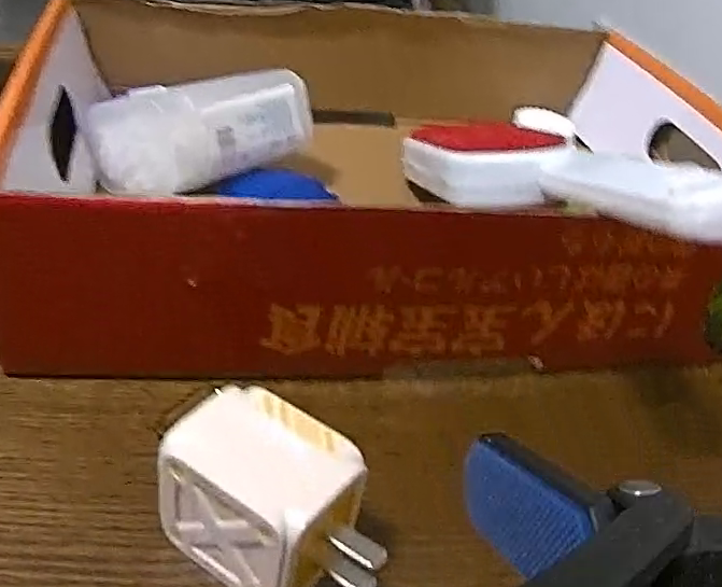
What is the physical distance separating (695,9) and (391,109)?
93.4cm

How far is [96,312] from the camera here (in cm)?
23.5

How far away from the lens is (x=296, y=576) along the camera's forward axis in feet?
0.609

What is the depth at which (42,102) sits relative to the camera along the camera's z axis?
288 millimetres

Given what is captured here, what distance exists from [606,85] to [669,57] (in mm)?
902

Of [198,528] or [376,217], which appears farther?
[376,217]

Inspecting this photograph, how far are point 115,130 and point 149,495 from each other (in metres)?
0.173

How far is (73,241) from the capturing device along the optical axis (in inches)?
8.57

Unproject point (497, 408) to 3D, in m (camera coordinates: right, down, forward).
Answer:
(0.048, 0.039, 0.273)

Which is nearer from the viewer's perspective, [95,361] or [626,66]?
[95,361]

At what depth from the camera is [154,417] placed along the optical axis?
244mm

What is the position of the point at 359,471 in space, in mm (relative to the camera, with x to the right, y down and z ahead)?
(0, 42, 189)

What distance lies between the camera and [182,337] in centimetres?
24.8

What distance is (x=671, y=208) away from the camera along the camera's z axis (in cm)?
20.4

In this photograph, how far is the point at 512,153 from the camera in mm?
294

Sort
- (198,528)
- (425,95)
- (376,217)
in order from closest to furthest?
1. (198,528)
2. (376,217)
3. (425,95)

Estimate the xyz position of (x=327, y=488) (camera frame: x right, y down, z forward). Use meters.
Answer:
(-0.007, 0.045, 0.181)

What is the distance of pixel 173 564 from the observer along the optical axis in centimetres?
20.1

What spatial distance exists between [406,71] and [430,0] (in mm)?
1663

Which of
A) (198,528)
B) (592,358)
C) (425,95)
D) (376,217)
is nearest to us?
(198,528)

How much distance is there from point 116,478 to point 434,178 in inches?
7.10

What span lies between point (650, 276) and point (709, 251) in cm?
2.5

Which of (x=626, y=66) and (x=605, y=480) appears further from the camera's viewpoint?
(x=626, y=66)
